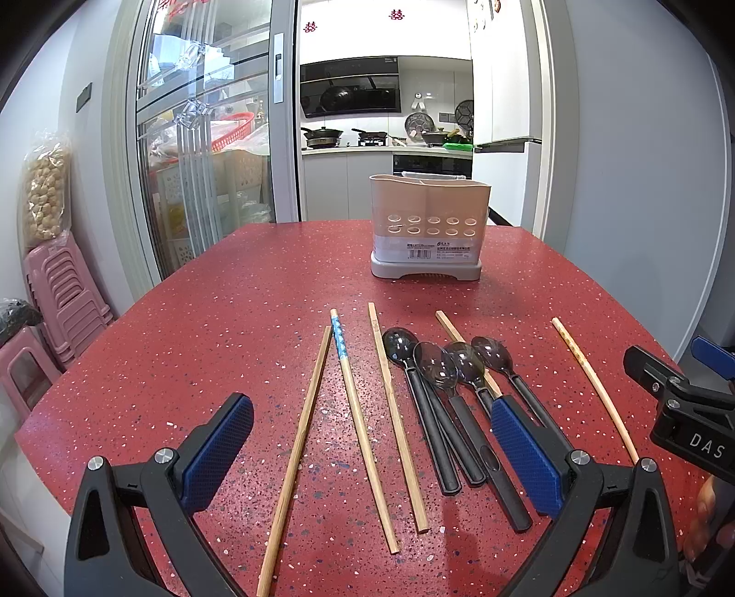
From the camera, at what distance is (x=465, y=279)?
0.371m

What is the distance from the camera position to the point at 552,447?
0.066 m

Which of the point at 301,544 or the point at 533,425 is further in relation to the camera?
the point at 301,544

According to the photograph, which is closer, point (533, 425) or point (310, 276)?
point (533, 425)

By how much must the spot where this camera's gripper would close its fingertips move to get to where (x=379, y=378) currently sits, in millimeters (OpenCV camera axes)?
(7, 16, 90)

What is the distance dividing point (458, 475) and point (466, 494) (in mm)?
14

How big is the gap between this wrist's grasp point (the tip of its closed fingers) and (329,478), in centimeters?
6.9

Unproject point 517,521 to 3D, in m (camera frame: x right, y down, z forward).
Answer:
(0.081, 0.115, 0.110)

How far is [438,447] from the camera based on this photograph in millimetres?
159

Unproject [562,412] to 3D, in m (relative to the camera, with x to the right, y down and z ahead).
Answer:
(0.150, 0.077, 0.175)

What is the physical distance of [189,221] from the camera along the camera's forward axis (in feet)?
2.526

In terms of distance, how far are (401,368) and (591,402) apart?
0.568ft

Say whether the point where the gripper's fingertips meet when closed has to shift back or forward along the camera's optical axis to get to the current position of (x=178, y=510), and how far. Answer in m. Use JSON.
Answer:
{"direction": "back", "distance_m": 0.088}

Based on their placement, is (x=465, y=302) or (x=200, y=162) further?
(x=200, y=162)

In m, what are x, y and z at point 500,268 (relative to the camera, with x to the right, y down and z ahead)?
(0.204, -0.072, 0.412)

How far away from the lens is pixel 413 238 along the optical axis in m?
0.348

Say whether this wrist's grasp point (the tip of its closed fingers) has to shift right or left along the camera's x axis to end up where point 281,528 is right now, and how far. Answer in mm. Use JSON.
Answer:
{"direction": "left", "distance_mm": 47}

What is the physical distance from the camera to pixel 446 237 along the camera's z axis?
1.129 ft

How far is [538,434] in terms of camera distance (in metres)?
0.074

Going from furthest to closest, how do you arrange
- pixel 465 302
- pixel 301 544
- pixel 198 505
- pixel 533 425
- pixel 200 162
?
1. pixel 200 162
2. pixel 465 302
3. pixel 301 544
4. pixel 533 425
5. pixel 198 505

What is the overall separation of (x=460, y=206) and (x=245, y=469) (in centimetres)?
34.5

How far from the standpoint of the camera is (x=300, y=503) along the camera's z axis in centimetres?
13.1

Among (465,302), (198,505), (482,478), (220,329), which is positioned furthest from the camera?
(465,302)

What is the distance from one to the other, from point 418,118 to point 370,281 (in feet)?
7.752

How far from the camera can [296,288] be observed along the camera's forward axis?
14.13 inches

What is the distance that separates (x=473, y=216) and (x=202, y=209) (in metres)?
0.825

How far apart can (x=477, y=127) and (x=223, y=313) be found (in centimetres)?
146.3
